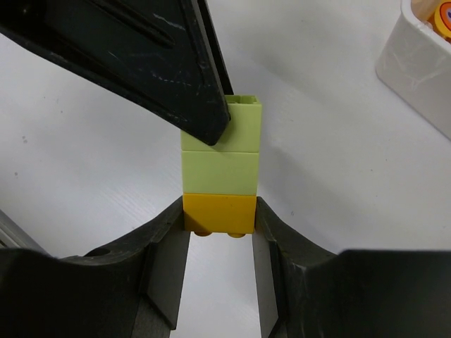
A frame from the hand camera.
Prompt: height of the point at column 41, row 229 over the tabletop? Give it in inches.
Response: About 0.0 inches

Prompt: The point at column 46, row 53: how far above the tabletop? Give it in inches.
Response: About 7.3 inches

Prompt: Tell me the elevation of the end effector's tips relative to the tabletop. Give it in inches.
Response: About 4.6 inches

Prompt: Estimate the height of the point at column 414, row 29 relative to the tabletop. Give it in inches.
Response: About 3.5 inches

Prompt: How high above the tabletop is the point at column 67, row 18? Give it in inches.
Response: About 7.3 inches

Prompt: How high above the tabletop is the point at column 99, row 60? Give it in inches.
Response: About 6.9 inches

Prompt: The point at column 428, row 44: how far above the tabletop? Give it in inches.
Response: About 3.4 inches

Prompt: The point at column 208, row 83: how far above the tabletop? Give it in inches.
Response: About 6.6 inches

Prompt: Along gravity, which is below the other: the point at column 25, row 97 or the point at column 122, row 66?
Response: The point at column 25, row 97

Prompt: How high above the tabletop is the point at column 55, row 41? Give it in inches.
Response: About 7.2 inches

